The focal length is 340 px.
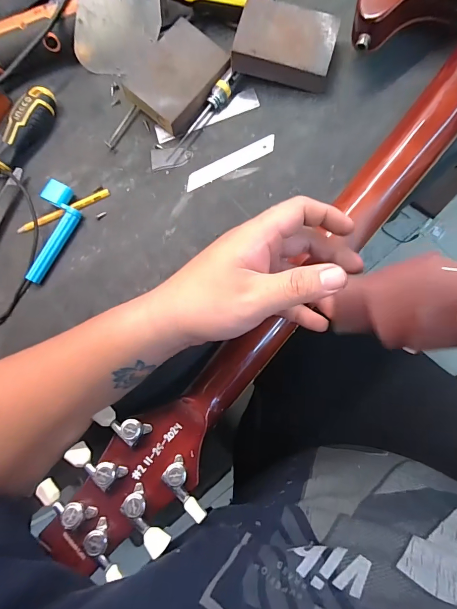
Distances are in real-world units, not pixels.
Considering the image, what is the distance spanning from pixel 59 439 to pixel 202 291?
0.544 feet

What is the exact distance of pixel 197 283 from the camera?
0.236 metres

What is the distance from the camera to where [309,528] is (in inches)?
10.66

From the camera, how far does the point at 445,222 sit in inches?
41.12

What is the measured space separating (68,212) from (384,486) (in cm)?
42.0

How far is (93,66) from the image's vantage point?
41.9 centimetres

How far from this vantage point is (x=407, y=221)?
3.404 feet

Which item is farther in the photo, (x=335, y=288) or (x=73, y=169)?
(x=73, y=169)

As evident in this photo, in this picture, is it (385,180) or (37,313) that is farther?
(37,313)

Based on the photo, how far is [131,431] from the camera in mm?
280

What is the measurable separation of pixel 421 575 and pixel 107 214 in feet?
1.371

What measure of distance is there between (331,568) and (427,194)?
3.518 feet

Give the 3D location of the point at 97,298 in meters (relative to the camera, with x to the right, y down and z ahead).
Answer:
(-0.137, -0.007, 0.365)

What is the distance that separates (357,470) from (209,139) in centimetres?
38.2

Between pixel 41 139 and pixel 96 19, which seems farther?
pixel 41 139

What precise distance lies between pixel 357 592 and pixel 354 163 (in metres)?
0.354

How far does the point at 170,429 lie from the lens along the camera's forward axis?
294 millimetres

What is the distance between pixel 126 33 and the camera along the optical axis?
14.95 inches

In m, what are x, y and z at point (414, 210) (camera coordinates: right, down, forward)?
(0.574, -0.291, 1.029)

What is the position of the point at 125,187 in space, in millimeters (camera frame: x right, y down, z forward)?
(-114, -131, 385)

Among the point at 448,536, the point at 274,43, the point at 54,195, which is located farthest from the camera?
the point at 54,195

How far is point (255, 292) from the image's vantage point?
222 mm

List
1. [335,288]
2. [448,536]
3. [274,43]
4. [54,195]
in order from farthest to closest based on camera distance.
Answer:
[54,195] → [274,43] → [448,536] → [335,288]
